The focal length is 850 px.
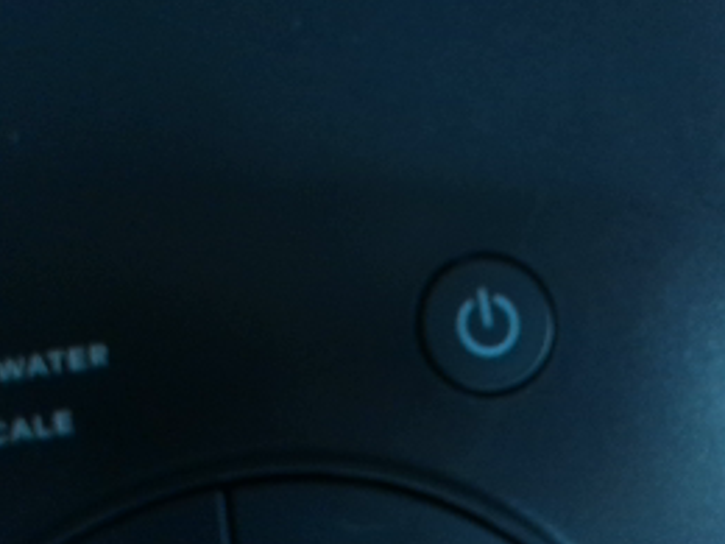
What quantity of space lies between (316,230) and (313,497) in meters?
0.022

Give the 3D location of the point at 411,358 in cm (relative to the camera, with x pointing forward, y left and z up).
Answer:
(7.2, -0.4, -0.7)

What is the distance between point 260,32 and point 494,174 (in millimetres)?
24

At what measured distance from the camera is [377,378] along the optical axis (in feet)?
0.236

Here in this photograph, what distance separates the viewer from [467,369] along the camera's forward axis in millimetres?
73

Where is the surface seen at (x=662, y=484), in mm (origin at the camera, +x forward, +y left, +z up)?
(73, -26, -18)

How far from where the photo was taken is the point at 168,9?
7.4cm

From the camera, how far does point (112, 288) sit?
7.1 centimetres

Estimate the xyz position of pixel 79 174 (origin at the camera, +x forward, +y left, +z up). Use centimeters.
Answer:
(7.2, 2.3, 0.8)

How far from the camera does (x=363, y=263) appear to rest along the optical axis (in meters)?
0.073

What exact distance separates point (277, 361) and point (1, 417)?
0.021 metres

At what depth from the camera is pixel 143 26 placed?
74 mm

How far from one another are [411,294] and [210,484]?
22 millimetres

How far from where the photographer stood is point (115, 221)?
0.072 metres

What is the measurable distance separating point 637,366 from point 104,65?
5.3 centimetres

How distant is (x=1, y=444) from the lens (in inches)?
2.69

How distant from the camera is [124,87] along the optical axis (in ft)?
0.240

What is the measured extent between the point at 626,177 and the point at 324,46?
30 millimetres
